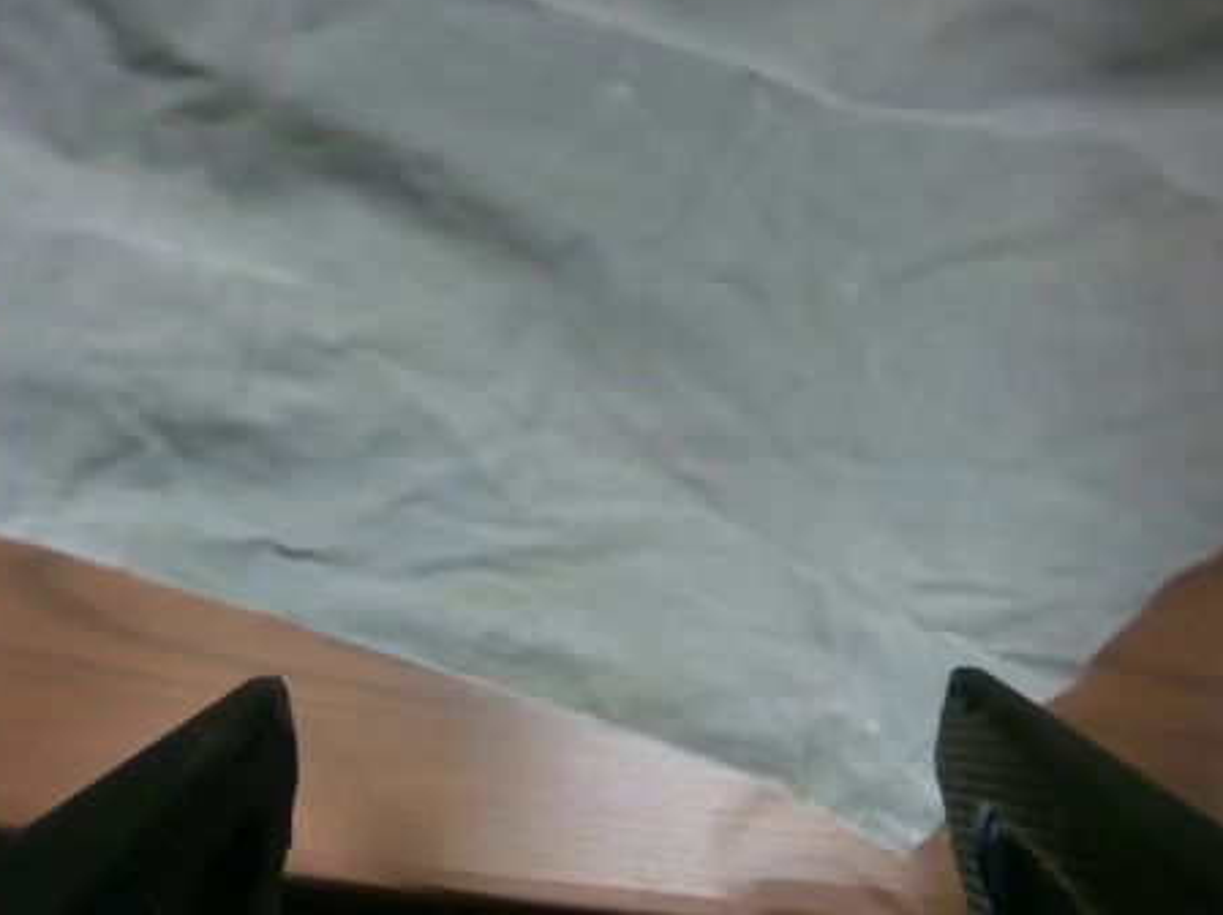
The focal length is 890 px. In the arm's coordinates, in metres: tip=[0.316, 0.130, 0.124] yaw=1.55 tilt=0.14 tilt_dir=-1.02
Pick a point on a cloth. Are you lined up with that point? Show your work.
Cloth: at (668, 319)
Going straight down, the gripper lands at: (682, 293)
Gap right in the picture ≈ -0.004 m
Gap up in the picture ≈ -0.008 m
Picture right, in the arm's axes = (cos(yaw), sin(yaw)) = (cos(1.55), sin(1.55)) = (0.021, 1.000)
Picture up, in the arm's axes = (-sin(yaw), cos(yaw)) = (-1.000, 0.021)
Move = gap right × picture right + gap up × picture up = -0.004 × (0.021, 1.000) + (-0.008) × (-1.000, 0.021) = (0.008, -0.004) m
Target = tip + move = (0.316, 0.130) + (0.008, -0.004) = (0.324, 0.126) m
Length of the move = √(0.008² + (-0.004)²) = 0.009 m
Lined up (within 0.02 m)? 0.009 < 0.02, so yes
